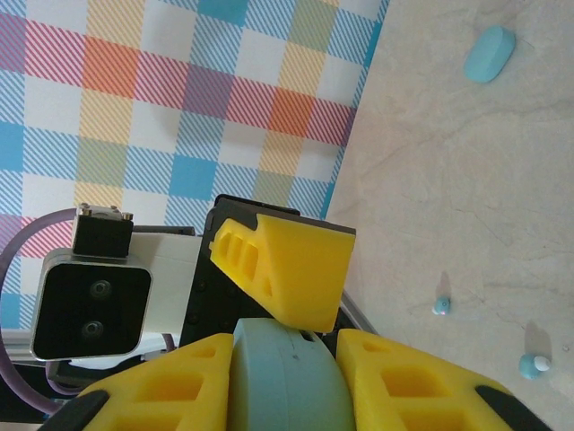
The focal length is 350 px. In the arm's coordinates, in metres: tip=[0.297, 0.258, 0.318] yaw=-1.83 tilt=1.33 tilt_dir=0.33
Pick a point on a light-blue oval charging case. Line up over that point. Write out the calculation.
Light-blue oval charging case: pixel (493, 48)
Where the gripper would land: (288, 349)
Gap right in the picture ~ -0.058 m, after correcting for the viewing angle (in raw pixels, the point is right of the landing spot)
Gap up in the picture ~ 0.332 m
Picture right, in the arm's axes = (cos(yaw), sin(yaw)) = (cos(-1.83), sin(-1.83)) = (-0.256, -0.967)
Picture up, in the arm's axes = (-sin(yaw), cos(yaw)) = (0.967, -0.256)
Move = gap right * picture right + gap up * picture up = -0.058 * (-0.256, -0.967) + 0.332 * (0.967, -0.256) = (0.336, -0.029) m
Goal = tip + move = (0.297, 0.258) + (0.336, -0.029) = (0.633, 0.229) m
Length of the move = sqrt(0.336**2 + (-0.029)**2) = 0.337 m
Lined up already (within 0.02 m)? 0.337 >= 0.02, so no
